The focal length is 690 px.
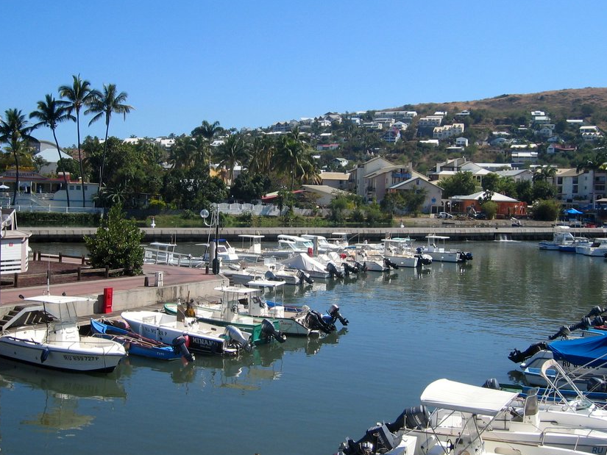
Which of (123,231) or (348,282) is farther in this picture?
(348,282)

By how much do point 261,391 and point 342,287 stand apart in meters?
27.3

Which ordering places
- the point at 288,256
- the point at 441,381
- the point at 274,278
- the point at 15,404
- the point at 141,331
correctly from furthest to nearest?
the point at 288,256 > the point at 274,278 > the point at 141,331 > the point at 15,404 > the point at 441,381

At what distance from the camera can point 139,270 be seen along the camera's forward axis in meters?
38.6

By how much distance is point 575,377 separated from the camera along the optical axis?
76.0 feet

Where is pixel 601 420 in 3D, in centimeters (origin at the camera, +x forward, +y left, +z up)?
(1869, -795, -516)

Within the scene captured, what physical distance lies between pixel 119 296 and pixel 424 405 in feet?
60.7

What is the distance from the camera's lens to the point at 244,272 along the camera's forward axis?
163 ft

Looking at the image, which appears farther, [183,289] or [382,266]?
[382,266]

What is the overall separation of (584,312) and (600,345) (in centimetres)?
1874

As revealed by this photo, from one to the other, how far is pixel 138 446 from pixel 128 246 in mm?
20348

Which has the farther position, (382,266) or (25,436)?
(382,266)

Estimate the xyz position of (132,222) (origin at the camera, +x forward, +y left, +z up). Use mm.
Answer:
(39649, 9931, 294)

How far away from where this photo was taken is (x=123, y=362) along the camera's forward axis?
2684 centimetres

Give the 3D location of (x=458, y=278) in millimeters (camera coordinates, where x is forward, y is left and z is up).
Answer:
(57812, -12910, -4289)

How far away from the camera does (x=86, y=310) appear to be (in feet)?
99.2

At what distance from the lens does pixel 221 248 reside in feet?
201

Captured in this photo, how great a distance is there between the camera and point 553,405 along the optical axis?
64.3 ft

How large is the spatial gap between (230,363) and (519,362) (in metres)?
11.7

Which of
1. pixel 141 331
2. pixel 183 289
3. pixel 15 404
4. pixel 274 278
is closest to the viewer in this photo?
pixel 15 404

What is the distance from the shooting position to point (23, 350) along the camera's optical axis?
24994 mm

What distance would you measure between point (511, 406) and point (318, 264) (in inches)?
1453

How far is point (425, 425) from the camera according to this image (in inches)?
707
